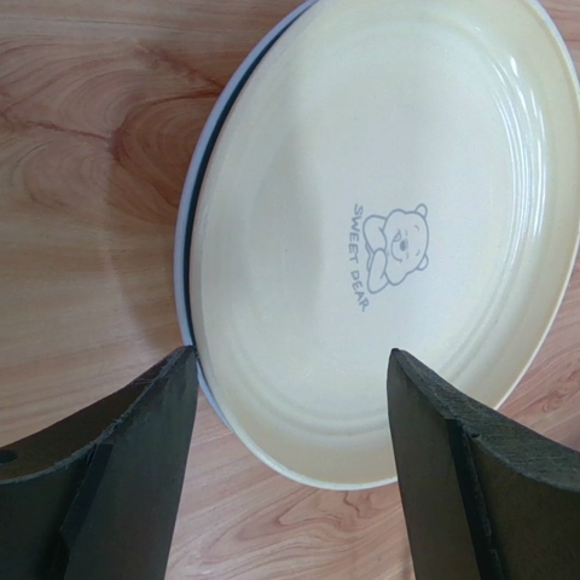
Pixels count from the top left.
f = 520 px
The camera's distance to the white plate at (386, 228) comes out to 21 centimeters.
The TCP must translate sideways to align with the white plate at (386, 228), by 4 centimeters to the right.
